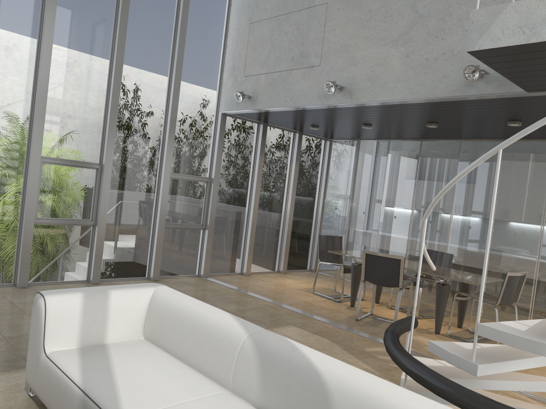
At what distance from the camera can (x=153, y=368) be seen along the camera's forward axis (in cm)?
283

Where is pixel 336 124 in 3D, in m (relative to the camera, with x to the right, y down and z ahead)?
(1.01, -1.27, 7.52)

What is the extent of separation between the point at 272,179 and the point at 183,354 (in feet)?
19.1

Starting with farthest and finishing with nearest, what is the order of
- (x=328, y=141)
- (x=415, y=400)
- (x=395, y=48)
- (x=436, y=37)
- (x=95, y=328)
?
(x=328, y=141)
(x=395, y=48)
(x=436, y=37)
(x=95, y=328)
(x=415, y=400)

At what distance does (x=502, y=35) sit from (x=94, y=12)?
16.5 feet

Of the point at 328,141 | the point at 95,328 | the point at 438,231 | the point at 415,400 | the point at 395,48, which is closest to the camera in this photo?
the point at 415,400

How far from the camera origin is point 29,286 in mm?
5860

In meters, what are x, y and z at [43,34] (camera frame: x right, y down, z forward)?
(-2.74, -2.04, 5.66)

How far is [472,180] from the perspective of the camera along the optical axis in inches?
290

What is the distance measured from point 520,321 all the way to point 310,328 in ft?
10.5

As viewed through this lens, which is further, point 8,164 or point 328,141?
point 328,141

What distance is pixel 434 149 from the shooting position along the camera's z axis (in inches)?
309

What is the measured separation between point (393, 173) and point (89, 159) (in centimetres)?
506

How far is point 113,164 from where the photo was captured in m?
6.54

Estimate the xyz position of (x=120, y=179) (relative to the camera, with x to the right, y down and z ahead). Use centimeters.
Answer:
(-214, -36, 663)

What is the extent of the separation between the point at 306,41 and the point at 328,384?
5.10 meters

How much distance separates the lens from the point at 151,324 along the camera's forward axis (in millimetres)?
3335

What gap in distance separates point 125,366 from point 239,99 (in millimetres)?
4908

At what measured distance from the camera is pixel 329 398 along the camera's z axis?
2203 mm

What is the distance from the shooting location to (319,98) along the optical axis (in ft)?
20.0

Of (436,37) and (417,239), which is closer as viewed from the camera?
(436,37)

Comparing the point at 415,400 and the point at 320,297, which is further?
the point at 320,297

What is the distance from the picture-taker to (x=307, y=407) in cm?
227
